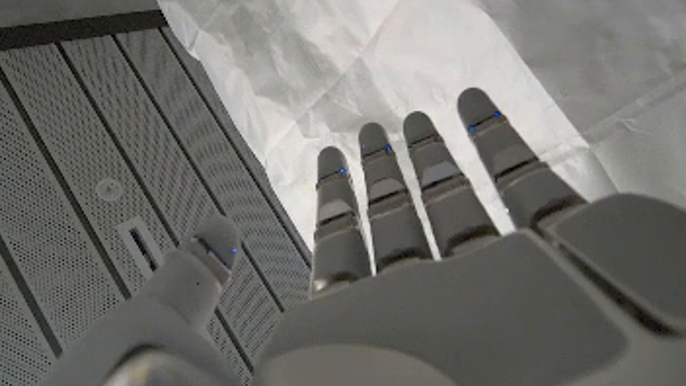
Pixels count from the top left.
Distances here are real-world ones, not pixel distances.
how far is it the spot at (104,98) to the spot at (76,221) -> The spot at (104,98) and the spot at (76,221) are 16.6 in apart.
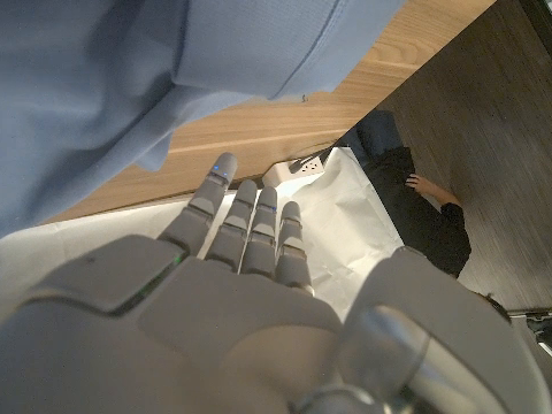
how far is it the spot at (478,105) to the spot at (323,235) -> The spot at (478,105) and the spot at (323,235) are 43.8 in apart.
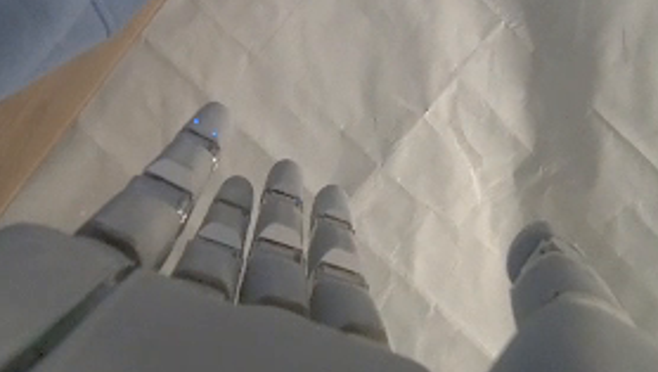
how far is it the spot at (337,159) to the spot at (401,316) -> The spot at (337,159) and the spot at (401,316) are 6.6 in apart.
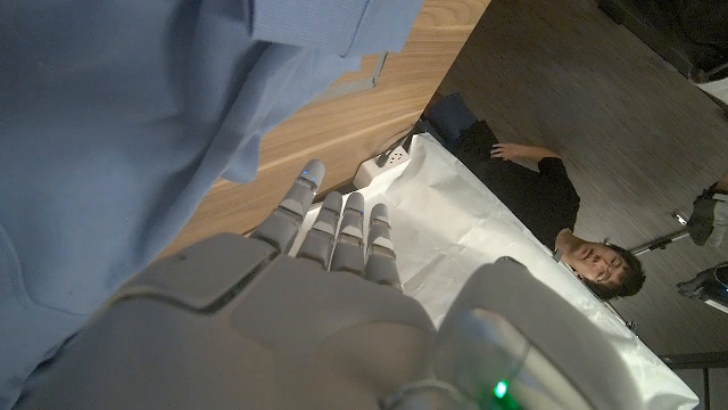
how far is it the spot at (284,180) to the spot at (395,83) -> The spot at (284,180) and the spot at (395,83) are 9.1 in apart.
